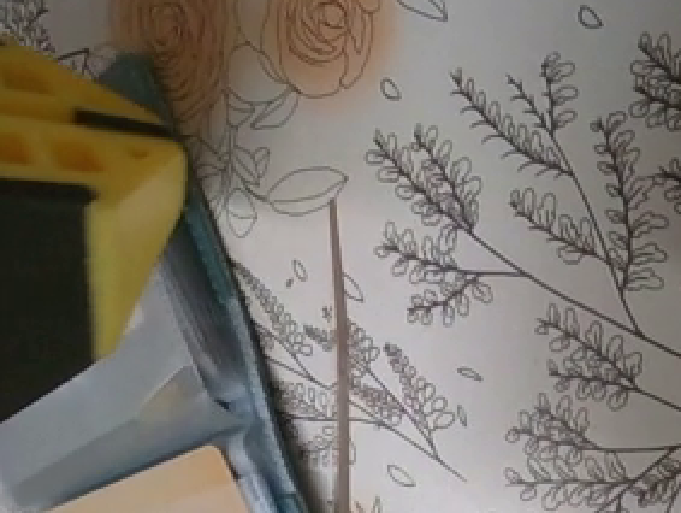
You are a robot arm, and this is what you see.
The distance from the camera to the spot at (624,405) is 15 cm.
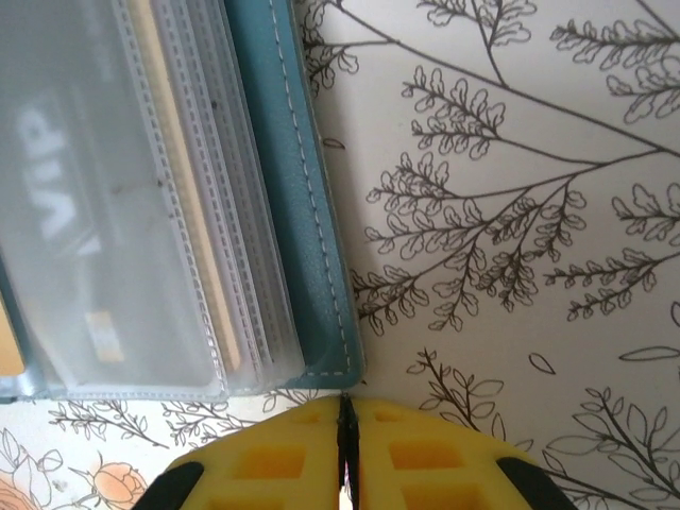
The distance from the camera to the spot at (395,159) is 8 cm.
